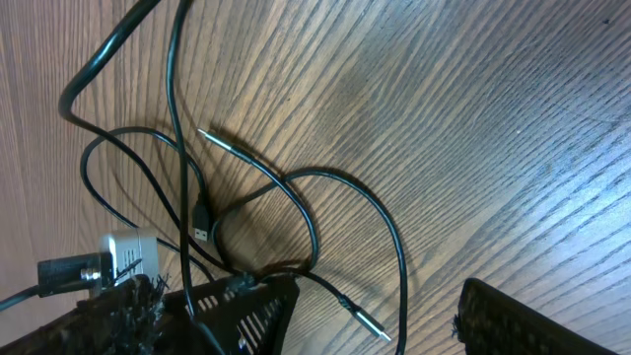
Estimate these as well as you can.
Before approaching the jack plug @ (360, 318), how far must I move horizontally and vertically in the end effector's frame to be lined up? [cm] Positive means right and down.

[3.9, 15.0]

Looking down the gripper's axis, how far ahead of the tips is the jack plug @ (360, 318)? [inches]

4.9

